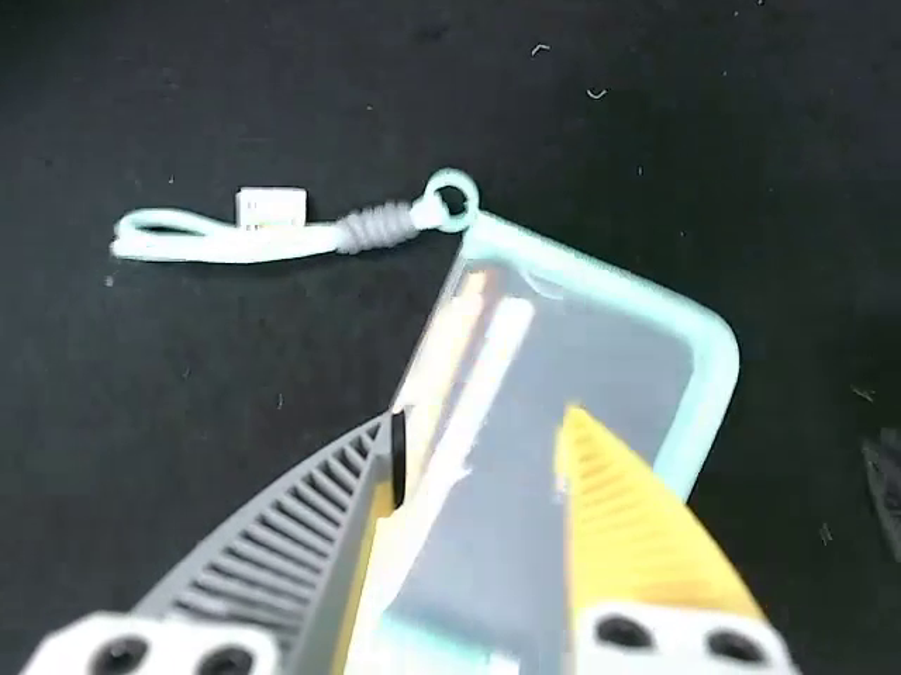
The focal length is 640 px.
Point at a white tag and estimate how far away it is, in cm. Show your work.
Position in the image: (263, 207)
Endpoints: (237, 208), (306, 208)
Size in pixels = 306 − 237 = 69 px
Real size ≈ 3.0 cm
Distance from the camera = focal length × real size ÷ size in pixels = 640 × 3.0 ÷ 69 = 27.8 cm
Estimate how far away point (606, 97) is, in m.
0.281
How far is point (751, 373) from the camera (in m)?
0.273
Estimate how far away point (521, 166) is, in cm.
28.0
